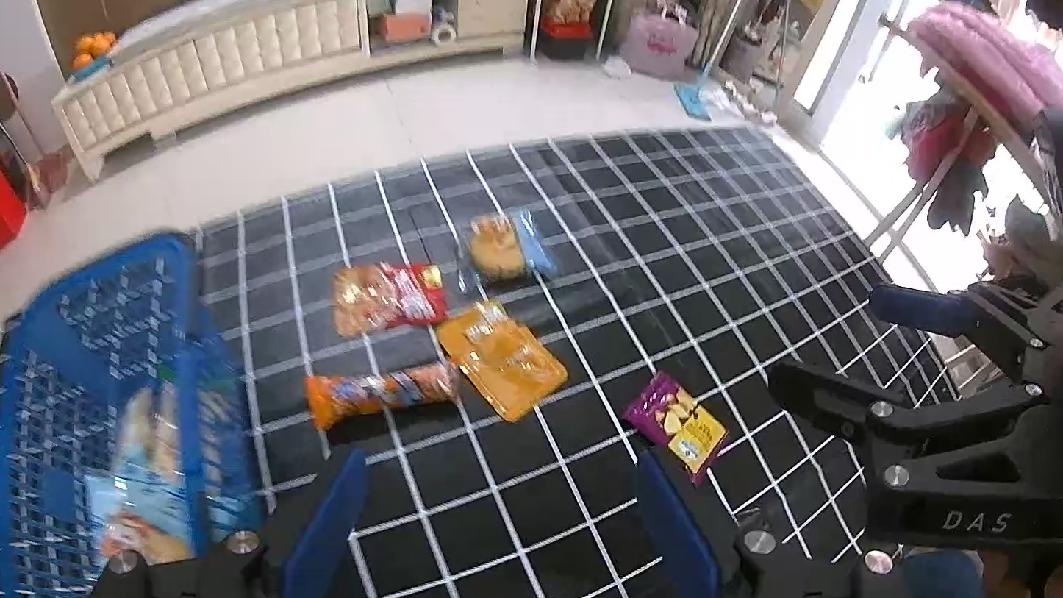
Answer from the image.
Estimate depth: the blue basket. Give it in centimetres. 29.7 cm
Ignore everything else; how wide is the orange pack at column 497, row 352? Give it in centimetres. 5.9 cm
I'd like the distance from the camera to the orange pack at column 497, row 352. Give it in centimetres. 33.3 cm
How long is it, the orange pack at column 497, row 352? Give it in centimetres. 8.8 cm
